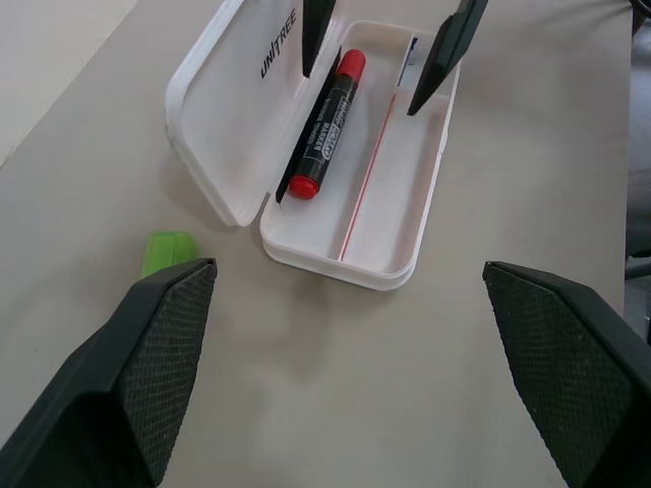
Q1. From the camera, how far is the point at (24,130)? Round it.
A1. Approximately 31 cm

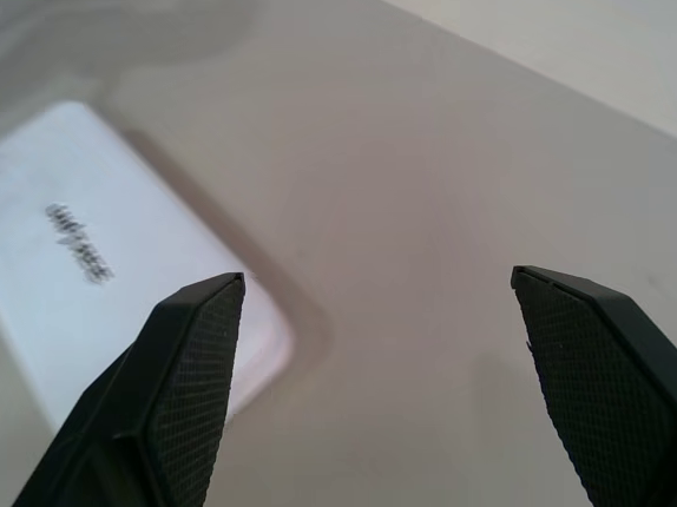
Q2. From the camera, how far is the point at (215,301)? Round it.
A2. Approximately 8 cm

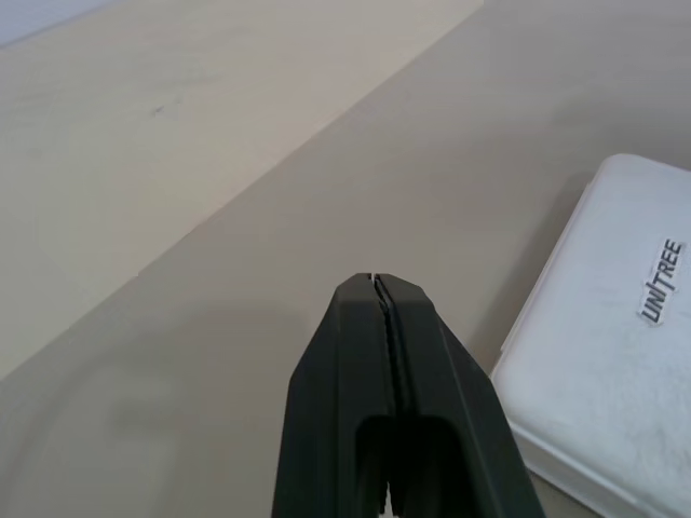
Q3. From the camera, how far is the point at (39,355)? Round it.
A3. Approximately 22 cm

